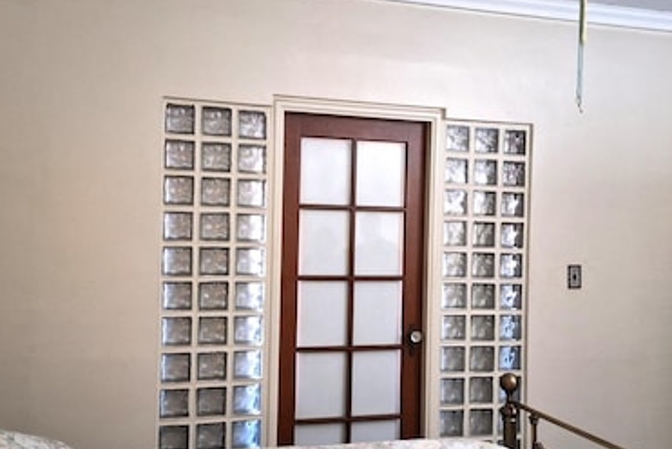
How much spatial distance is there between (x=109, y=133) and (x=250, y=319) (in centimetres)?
104

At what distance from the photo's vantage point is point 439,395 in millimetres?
3602

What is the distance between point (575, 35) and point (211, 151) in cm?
199

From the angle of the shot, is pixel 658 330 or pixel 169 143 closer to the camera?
pixel 169 143

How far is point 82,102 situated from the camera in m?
3.11

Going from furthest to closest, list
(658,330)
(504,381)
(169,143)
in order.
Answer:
(658,330)
(169,143)
(504,381)

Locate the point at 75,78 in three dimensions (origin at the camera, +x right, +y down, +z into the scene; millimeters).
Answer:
(-1104, -617, 3107)

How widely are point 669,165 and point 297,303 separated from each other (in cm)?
216

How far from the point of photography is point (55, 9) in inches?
122

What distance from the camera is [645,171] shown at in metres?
3.86

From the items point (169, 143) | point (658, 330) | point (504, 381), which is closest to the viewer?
point (504, 381)

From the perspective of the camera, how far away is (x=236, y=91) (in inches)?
130

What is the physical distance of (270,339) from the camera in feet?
11.0

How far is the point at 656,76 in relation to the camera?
153 inches

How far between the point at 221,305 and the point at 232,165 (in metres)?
0.64

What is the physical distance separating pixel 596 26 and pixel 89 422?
10.4 ft

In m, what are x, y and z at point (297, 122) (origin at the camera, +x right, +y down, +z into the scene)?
(-0.18, -0.49, 3.45)

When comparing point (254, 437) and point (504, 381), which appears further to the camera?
point (254, 437)

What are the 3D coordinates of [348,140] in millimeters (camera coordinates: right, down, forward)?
(63, -410, 3534)

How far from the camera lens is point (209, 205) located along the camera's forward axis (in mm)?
3310

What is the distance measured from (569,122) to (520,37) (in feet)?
1.67

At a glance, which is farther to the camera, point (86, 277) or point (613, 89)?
point (613, 89)

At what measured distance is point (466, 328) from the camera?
366 centimetres
